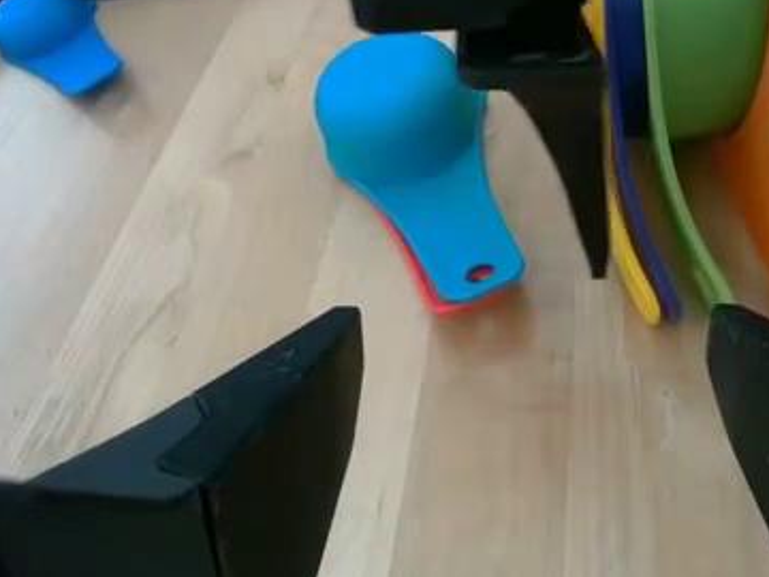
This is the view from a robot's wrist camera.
Scanning the picture right to left like Arabic text, which would you reach first, the green cup seen at (708,50) or the red cup seen at (436,302)?
The green cup
Dragging the green cup seen at (708,50) to the right in the image: away from the centre or toward the centre?
Away from the centre
